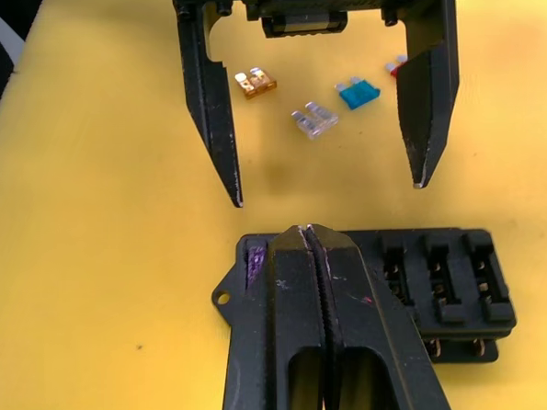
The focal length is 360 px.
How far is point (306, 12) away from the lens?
0.138 metres

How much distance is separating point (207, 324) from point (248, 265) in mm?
28

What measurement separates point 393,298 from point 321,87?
0.152 m

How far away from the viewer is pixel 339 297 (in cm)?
6.5

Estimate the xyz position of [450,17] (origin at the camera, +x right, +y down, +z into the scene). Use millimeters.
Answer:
(63, -67, 126)

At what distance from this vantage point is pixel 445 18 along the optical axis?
12.6 centimetres

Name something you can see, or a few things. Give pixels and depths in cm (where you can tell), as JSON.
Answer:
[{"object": "amber fuse", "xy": [256, 81], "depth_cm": 19.2}, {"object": "red fuse", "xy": [395, 68]}, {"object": "pale grey fuse", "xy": [313, 121], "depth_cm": 18.3}, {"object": "teal fuse", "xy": [357, 94], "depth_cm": 18.8}]

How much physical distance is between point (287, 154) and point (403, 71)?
0.063 m

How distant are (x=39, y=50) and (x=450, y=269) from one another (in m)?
0.252

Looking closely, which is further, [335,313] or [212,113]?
[212,113]

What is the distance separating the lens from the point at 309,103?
19.0 centimetres

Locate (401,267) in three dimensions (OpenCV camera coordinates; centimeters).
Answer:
(4.4, 2.1, 12.2)

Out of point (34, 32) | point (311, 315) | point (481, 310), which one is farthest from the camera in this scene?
point (34, 32)

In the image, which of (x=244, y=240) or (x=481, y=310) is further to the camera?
(x=244, y=240)

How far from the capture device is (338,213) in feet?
0.525

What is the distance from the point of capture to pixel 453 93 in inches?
5.17

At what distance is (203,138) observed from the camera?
12.7 centimetres

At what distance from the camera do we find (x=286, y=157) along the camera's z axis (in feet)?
0.574
